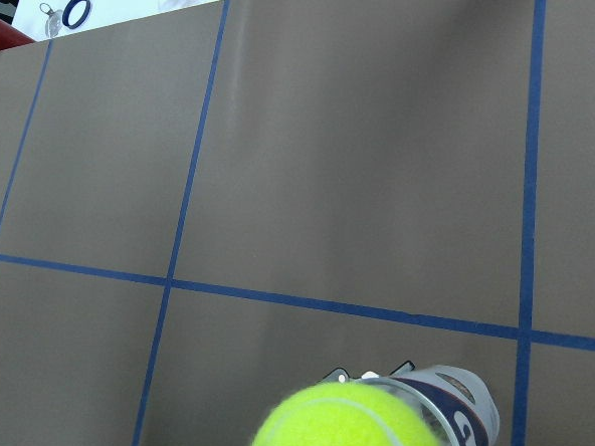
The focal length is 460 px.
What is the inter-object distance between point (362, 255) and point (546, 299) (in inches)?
6.65

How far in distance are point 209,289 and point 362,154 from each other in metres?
0.238

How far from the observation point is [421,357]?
417 mm

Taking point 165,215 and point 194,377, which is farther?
point 165,215

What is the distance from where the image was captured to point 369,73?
51.6 cm

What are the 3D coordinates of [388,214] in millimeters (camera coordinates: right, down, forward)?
(92, -9, 466)

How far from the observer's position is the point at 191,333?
54.8cm

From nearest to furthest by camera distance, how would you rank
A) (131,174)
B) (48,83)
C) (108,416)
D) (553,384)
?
(553,384), (108,416), (131,174), (48,83)

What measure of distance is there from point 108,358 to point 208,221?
22.3 centimetres

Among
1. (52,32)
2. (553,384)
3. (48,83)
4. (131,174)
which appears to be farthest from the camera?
(52,32)

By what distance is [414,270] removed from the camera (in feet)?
1.444

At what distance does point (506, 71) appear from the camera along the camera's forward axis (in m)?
0.443

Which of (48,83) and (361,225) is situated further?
(48,83)

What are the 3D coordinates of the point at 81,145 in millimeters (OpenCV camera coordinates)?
(-339, -123, 736)

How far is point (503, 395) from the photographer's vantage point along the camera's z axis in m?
0.381

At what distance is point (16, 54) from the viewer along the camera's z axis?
2.977ft

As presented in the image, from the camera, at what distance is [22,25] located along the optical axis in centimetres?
113.4

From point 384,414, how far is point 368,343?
312 millimetres

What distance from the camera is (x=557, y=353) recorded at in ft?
1.212

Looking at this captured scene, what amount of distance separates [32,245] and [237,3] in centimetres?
48.5

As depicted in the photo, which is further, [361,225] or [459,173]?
[361,225]

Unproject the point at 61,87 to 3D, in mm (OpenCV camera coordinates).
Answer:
(-405, -232, 803)

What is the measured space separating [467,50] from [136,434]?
0.566 meters
